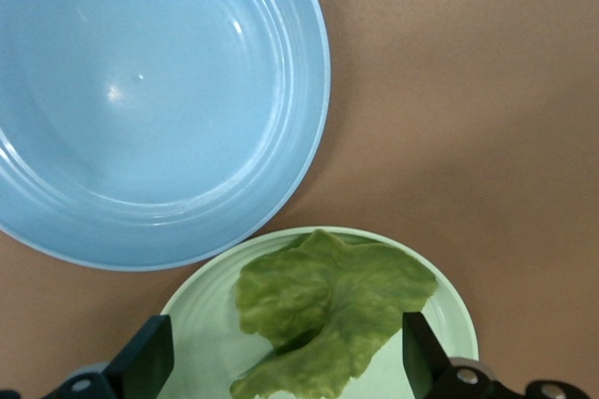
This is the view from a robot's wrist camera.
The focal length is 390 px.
How much do the fingers need to go left or right to get in line with the pale green plate at x=214, y=352?
A) left: 5.0 cm B) right: 5.0 cm
A) left: 5.0 cm
I'm aiming for the blue plate at x=161, y=59: left or right from here?
A) right B) left
B) left
Relative to my fingertips, how far to the side is the wrinkly green lettuce?
Right: 1.9 cm.
